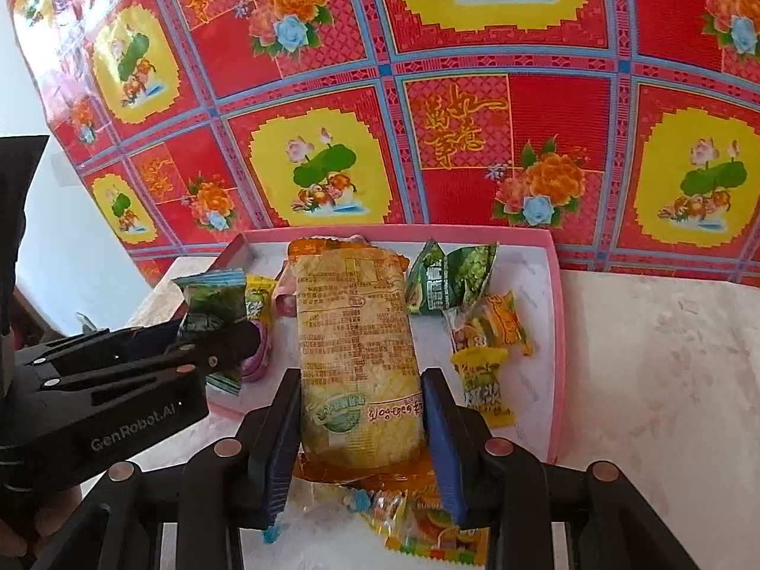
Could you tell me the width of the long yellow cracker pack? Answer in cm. 3.7
